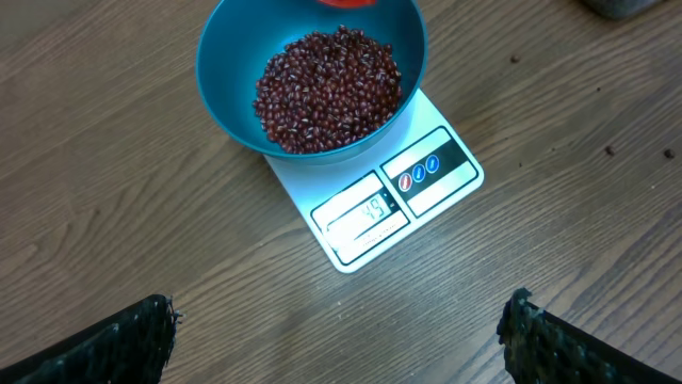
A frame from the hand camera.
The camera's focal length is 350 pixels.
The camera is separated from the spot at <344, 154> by 9.5 in.
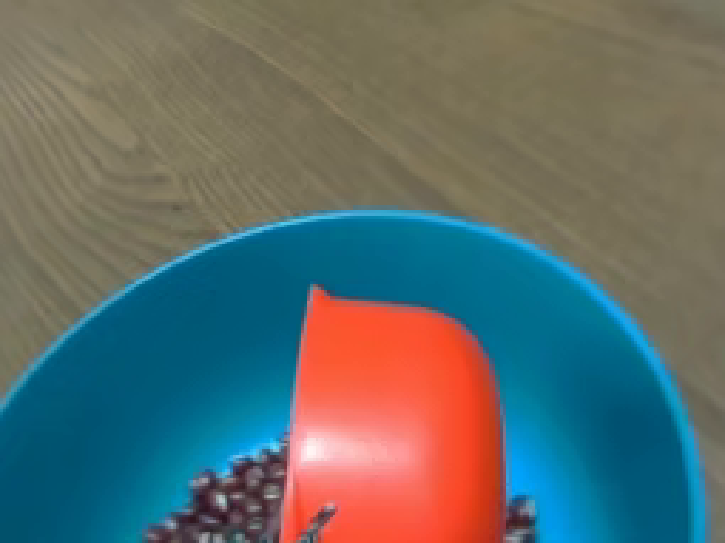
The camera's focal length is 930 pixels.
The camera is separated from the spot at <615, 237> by 14.6 in.
